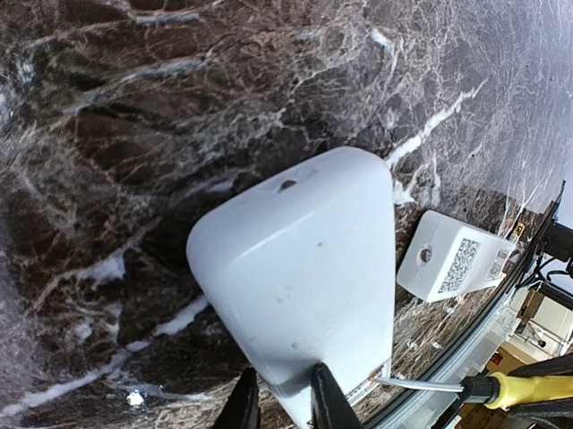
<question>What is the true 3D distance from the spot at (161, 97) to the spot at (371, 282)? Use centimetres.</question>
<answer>Approx. 7.2 cm</answer>
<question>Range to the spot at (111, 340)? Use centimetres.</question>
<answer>Approx. 6.7 cm</answer>
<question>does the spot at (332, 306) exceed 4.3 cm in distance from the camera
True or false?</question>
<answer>True</answer>
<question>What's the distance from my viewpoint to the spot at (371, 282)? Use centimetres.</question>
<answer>Approx. 8.5 cm</answer>
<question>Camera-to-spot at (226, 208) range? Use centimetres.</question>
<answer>Approx. 6.4 cm</answer>
